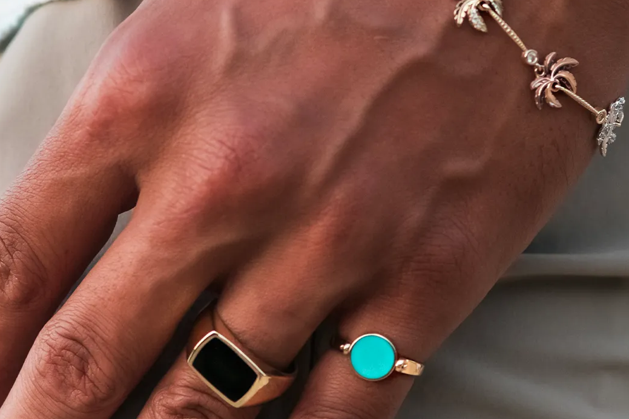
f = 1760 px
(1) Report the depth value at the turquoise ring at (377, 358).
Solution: About 34.0 centimetres
